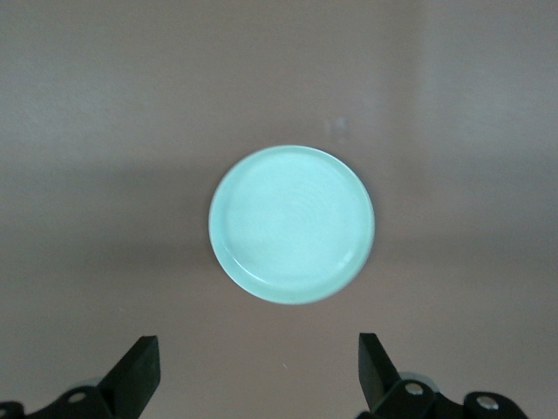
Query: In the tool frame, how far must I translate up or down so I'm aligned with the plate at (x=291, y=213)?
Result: Up 42 millimeters
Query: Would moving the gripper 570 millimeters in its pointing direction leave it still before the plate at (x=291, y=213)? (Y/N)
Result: N
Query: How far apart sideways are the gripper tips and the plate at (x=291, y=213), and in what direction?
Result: Right 21 millimeters
